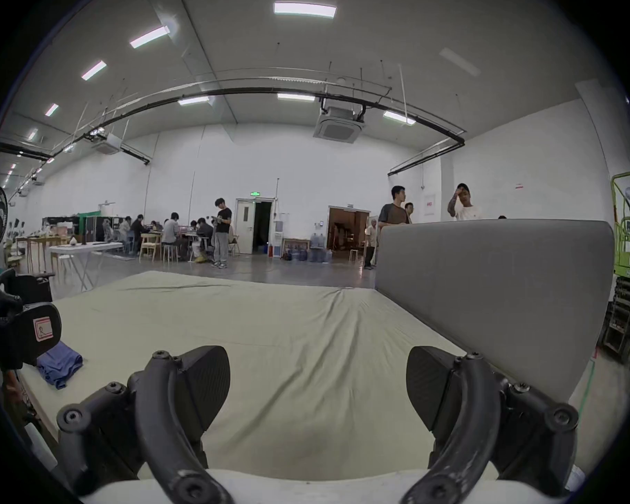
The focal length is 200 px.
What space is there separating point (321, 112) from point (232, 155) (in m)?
4.686

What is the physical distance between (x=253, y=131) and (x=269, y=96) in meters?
1.970

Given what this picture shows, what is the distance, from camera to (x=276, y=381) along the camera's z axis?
0.433 metres

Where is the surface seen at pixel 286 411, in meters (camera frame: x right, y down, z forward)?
(-0.064, 0.349, 0.333)

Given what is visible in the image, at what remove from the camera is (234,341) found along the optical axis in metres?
0.597

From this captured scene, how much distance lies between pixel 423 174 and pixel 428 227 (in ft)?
28.107

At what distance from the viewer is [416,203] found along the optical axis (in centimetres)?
760.3

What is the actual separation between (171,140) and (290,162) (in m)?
5.597

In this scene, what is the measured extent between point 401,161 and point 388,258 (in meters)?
7.939

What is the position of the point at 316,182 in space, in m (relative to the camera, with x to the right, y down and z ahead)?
(0.041, -2.639, 7.151)

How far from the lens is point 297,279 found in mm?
4095

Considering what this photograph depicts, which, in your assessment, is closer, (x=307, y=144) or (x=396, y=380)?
(x=396, y=380)

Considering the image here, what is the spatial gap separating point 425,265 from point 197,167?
27.552 ft

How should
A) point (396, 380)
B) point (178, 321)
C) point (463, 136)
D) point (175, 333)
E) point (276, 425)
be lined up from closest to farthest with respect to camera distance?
point (276, 425)
point (396, 380)
point (175, 333)
point (178, 321)
point (463, 136)

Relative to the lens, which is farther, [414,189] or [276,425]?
[414,189]

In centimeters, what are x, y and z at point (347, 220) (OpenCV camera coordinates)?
(133.7, -130.2, 792.4)

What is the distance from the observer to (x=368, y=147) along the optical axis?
7.232 m

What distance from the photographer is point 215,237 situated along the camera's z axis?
4.168 m

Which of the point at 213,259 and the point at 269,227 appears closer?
the point at 213,259

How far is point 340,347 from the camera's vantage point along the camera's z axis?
0.632 meters

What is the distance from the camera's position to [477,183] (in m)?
5.239

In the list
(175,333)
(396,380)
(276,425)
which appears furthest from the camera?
(175,333)

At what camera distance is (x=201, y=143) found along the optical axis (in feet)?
21.031
